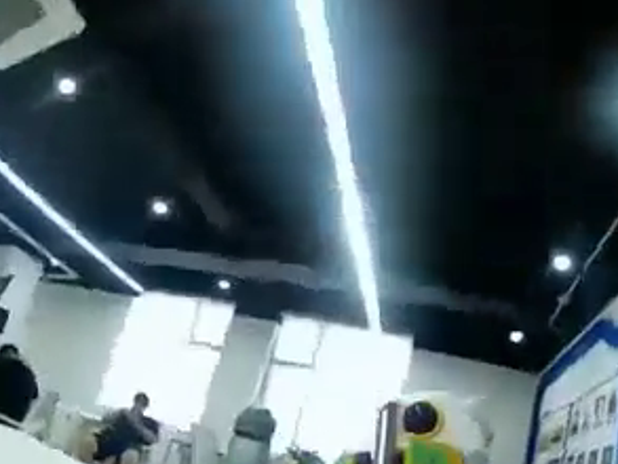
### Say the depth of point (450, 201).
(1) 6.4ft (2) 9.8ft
2

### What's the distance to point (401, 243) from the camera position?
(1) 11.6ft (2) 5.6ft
1

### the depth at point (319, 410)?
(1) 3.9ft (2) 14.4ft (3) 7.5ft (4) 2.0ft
2

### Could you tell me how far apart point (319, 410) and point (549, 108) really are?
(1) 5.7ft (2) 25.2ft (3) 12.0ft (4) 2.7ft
3

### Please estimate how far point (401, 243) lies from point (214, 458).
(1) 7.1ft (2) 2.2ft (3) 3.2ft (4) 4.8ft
1

